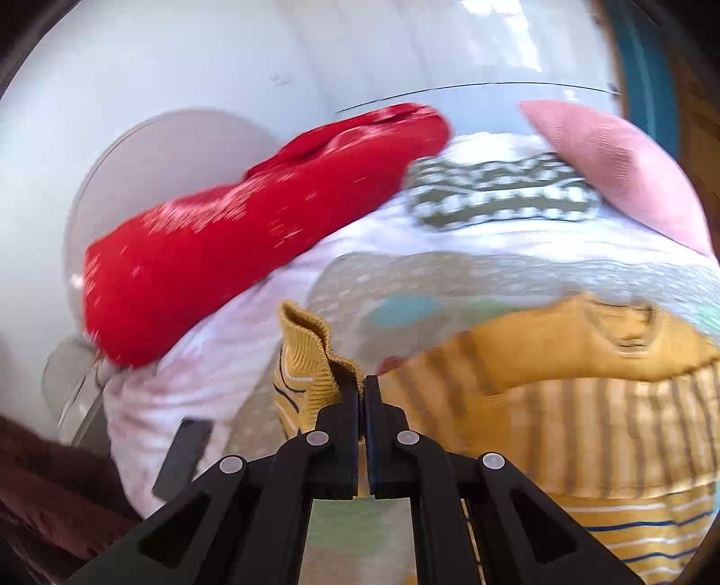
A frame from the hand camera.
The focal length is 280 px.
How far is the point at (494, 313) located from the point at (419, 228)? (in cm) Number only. 25.8
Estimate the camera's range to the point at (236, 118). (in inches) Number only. 47.5
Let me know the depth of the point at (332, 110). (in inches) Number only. 72.2
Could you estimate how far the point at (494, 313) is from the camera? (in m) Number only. 0.328
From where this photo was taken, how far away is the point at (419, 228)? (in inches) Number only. 20.4
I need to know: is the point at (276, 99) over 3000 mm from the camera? no
